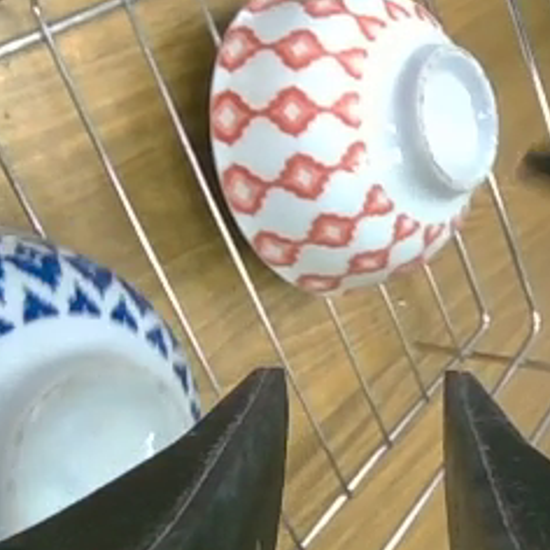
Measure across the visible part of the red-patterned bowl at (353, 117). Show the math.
Real size ≈ 9.8 cm
Edge pixels: (213, 138), (497, 138)
Size in the image = 497 − 213 = 284 px
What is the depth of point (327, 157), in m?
0.286
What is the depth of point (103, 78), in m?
0.299
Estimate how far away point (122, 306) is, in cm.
21.9
